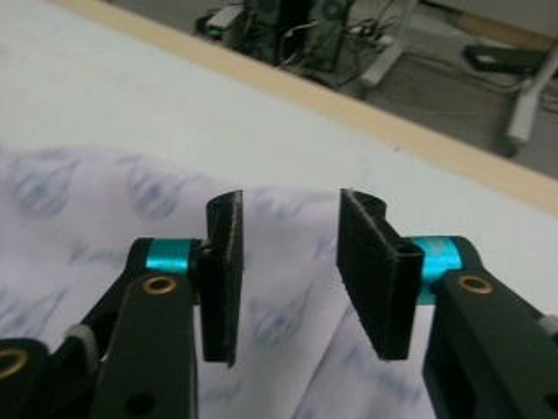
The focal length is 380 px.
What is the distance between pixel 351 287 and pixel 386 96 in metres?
1.638

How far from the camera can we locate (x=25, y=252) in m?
0.195

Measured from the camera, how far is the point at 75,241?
0.662 ft

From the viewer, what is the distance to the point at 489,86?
1776 millimetres

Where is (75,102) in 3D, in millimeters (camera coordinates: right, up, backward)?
(-159, 84, -285)

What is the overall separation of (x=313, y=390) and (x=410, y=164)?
18.4cm

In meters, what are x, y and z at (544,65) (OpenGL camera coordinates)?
(1.034, 0.562, -1.545)

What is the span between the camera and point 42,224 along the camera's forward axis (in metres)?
0.201

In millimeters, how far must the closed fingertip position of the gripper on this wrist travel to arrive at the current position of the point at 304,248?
115

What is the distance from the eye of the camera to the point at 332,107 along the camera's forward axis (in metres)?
0.358

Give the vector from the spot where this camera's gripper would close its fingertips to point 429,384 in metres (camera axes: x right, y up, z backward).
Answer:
(0.028, -0.028, 0.038)

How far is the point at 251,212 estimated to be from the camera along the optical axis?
0.780 ft

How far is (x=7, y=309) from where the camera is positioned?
175mm

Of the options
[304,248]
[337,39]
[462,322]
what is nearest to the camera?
[462,322]

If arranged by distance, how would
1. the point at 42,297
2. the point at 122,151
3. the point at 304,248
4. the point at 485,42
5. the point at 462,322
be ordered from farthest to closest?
the point at 485,42, the point at 122,151, the point at 304,248, the point at 42,297, the point at 462,322

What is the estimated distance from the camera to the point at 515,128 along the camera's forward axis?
1439 millimetres

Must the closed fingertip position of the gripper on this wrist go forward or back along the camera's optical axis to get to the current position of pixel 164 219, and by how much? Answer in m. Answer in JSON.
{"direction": "forward", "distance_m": 0.105}

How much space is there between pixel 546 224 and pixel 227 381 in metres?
0.238

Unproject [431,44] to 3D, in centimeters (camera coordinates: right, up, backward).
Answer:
(78.2, 84.9, -199.9)

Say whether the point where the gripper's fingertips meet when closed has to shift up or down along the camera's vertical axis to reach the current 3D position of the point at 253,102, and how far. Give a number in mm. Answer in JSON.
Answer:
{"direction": "up", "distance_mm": 96}

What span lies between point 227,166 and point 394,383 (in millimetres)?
164

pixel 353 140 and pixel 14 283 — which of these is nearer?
pixel 14 283

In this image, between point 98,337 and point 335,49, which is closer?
point 98,337

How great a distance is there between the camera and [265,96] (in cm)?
32.5

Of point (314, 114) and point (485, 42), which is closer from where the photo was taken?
point (314, 114)

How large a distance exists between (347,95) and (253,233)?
1.460 meters

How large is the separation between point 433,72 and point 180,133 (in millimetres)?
1812
